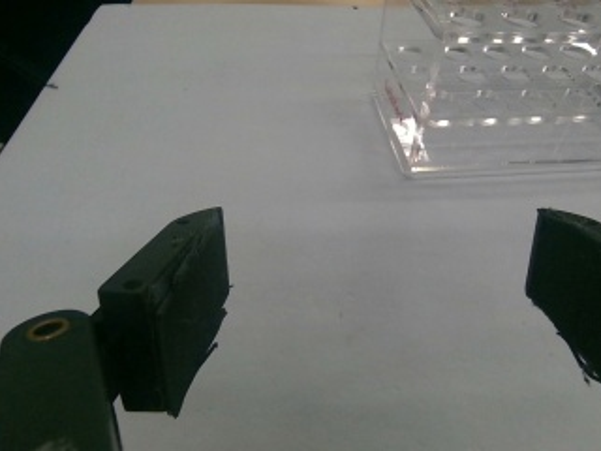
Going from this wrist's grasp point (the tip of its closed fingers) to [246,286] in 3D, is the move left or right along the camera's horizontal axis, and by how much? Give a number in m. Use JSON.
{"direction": "left", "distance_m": 0.039}

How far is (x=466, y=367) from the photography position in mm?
131

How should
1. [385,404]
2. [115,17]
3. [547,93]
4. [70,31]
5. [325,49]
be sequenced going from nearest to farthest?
[385,404], [547,93], [325,49], [115,17], [70,31]

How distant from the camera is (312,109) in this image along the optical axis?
235 mm

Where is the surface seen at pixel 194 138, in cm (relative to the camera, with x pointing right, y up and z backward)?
(-5.4, 4.5, -21.6)

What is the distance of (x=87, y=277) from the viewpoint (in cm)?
15.8

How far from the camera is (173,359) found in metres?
0.07

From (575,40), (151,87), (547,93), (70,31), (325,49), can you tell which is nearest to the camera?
(575,40)

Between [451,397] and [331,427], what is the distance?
3.9 cm

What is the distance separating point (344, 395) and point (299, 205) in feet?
0.28

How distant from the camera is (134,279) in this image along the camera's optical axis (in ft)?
0.22

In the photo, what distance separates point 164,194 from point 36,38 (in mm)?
1165

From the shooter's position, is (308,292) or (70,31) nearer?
(308,292)

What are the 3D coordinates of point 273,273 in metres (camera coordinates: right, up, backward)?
(-0.010, -0.018, -0.158)

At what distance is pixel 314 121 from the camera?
228 mm

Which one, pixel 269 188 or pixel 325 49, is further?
pixel 325 49

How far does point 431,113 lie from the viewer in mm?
171

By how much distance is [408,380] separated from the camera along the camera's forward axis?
0.13 m

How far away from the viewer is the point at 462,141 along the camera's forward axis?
0.21 meters

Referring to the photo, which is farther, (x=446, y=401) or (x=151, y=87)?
(x=151, y=87)

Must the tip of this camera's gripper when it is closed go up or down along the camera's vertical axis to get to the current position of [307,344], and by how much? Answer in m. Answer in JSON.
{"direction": "down", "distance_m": 0.038}

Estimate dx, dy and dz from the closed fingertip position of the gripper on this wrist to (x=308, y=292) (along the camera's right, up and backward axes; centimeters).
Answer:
(-1.6, -2.3, -4.2)

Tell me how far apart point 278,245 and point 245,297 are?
2.7 centimetres

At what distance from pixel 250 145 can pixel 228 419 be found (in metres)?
0.13

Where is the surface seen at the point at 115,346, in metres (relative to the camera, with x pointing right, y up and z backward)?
(-0.029, -0.019, -0.066)

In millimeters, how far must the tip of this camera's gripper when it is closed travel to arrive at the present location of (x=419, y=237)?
67

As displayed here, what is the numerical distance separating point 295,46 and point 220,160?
0.440 feet
